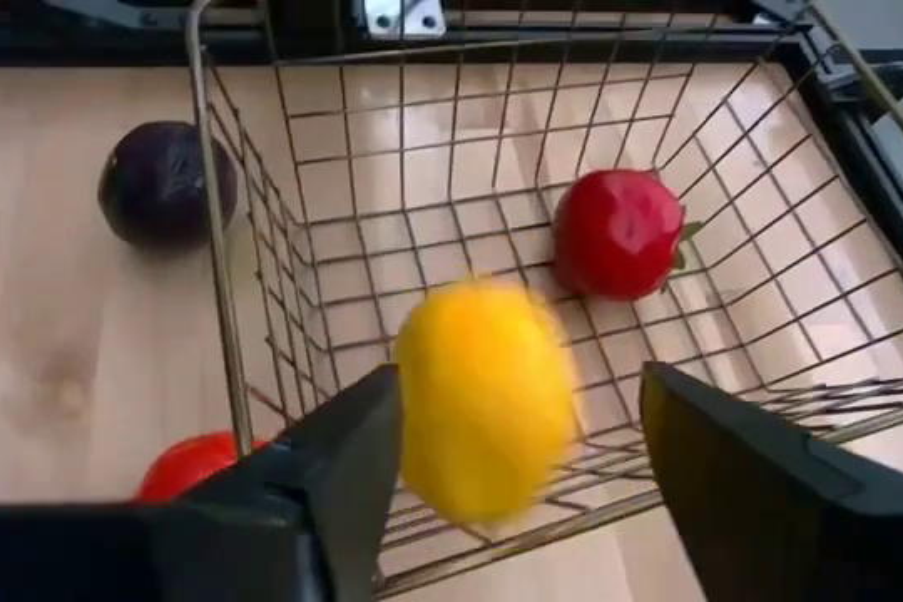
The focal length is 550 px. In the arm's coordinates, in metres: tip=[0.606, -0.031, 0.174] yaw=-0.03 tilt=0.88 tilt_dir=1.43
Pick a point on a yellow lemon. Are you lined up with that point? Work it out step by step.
Yellow lemon: at (485, 423)
Where the gripper would land if lowered straight down: (502, 417)
Offset right in the picture ≈ -0.004 m
Offset up in the picture ≈ -0.001 m
Picture right, in the arm's axes = (cos(yaw), sin(yaw)) = (cos(-0.03), sin(-0.03)) = (1.000, -0.030)
Picture up, in the arm's axes = (-sin(yaw), cos(yaw)) = (0.030, 1.000)
Move = offset right × picture right + offset up × picture up = -0.004 × (1.000, -0.030) + (-0.001) × (0.030, 1.000) = (-0.004, -0.001) m
Target = tip + move = (0.606, -0.031) + (-0.004, -0.001) = (0.602, -0.032) m
Distance to move = √((-0.004)² + (-0.001)²) = 0.004 m
Lined up (within 0.02 m)? 0.004 < 0.02, so yes
